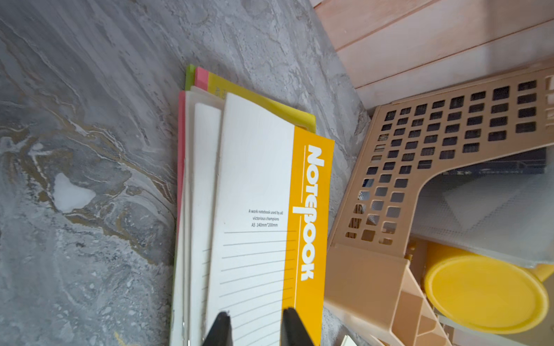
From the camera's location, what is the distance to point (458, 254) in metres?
0.258

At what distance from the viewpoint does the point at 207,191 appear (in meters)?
0.150

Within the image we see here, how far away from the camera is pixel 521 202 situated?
246mm

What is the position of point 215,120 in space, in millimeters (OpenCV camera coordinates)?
(-42, -32, 156)

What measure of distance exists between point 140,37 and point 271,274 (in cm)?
18.9

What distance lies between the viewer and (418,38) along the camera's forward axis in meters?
0.320

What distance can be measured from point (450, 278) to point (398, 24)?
0.284m

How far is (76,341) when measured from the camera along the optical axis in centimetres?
12.5

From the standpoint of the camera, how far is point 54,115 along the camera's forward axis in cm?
12.4

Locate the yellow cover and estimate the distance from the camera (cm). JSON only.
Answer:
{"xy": [308, 225], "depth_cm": 21.9}

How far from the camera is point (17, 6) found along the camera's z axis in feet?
0.381

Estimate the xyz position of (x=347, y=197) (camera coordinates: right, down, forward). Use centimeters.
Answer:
(9.7, 3.3, 33.9)

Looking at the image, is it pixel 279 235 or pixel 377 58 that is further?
pixel 377 58

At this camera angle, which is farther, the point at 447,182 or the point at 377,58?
the point at 377,58

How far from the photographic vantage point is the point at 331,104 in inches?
12.78

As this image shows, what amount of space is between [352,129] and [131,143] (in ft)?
0.987

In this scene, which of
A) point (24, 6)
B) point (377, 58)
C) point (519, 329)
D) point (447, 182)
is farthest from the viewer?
point (377, 58)

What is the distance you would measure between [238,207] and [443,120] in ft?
1.012
